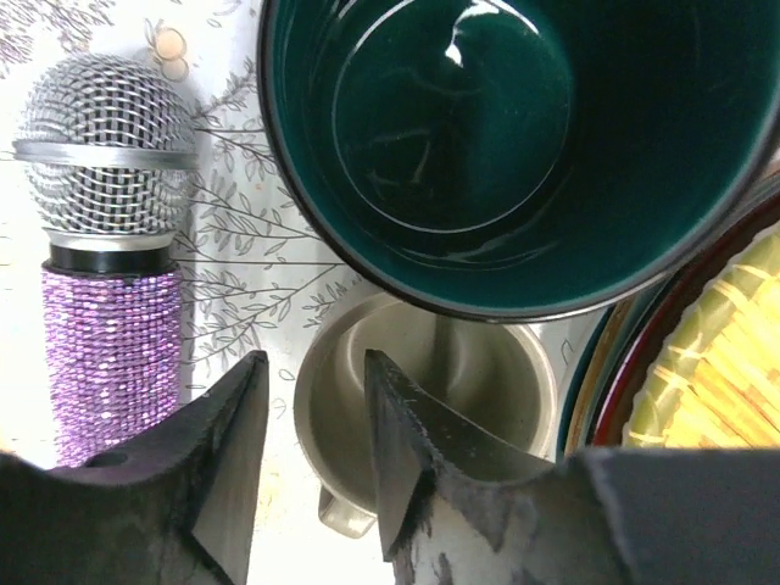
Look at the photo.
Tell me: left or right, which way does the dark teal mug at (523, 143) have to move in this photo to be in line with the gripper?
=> left
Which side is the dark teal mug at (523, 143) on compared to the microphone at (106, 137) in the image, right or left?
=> right
